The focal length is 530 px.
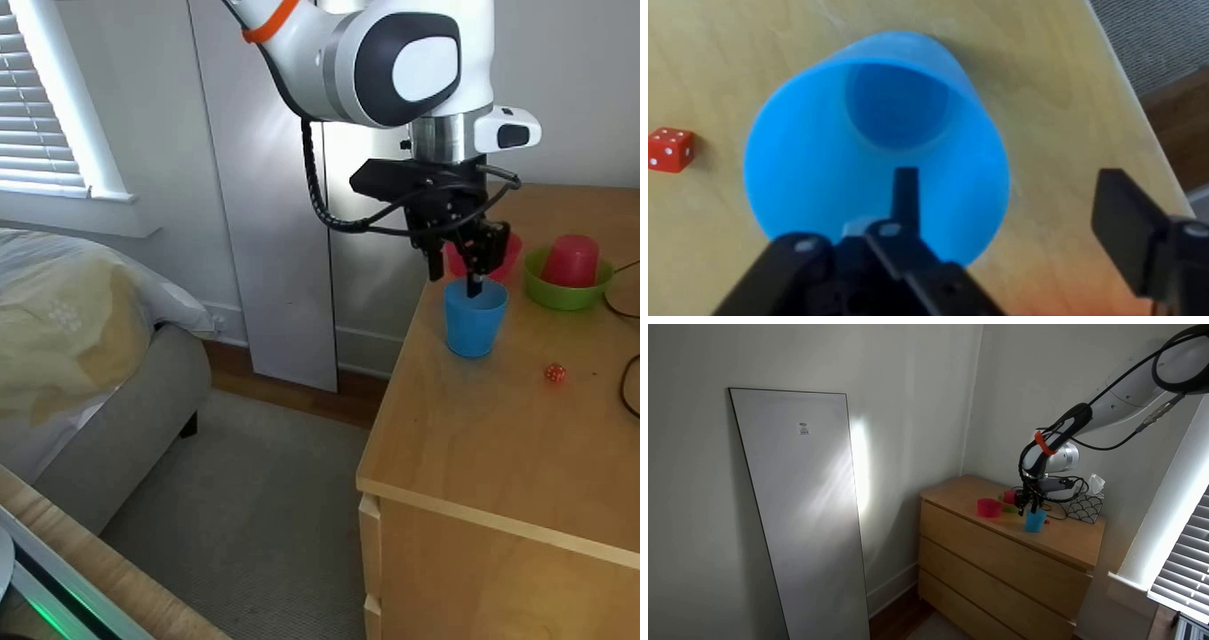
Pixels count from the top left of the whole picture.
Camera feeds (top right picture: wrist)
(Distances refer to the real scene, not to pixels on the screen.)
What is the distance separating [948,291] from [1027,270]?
17.7cm

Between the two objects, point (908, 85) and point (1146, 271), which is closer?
point (1146, 271)

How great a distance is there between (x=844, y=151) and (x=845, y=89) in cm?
2.8

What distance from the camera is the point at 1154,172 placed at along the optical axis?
9.39 inches

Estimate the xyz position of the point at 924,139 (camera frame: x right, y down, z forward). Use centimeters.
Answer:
(-0.2, -0.8, 23.7)

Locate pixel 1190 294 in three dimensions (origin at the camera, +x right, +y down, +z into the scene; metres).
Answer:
(0.046, 0.024, 0.096)

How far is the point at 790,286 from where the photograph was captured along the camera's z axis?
0.102 metres

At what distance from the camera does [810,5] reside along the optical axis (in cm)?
21.3

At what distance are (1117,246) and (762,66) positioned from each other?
157 mm

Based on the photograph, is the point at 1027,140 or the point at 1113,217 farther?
the point at 1027,140

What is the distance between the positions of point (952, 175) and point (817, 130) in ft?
0.180

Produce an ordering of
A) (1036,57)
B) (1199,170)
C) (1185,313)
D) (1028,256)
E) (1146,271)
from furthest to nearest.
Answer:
(1199,170)
(1028,256)
(1036,57)
(1146,271)
(1185,313)

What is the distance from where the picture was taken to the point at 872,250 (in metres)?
0.117

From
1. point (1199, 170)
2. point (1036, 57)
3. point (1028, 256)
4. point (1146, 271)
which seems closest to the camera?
point (1146, 271)

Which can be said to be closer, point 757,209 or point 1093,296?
point 757,209

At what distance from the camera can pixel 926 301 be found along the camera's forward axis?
0.301 feet

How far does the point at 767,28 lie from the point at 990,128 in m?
0.119

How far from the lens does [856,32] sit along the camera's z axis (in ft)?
0.712

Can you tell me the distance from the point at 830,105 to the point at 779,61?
0.031 m

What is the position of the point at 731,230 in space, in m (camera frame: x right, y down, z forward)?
(-0.098, 0.036, 0.261)

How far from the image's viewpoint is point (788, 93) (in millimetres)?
143

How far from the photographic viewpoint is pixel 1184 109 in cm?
103.0

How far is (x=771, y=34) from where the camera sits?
218mm
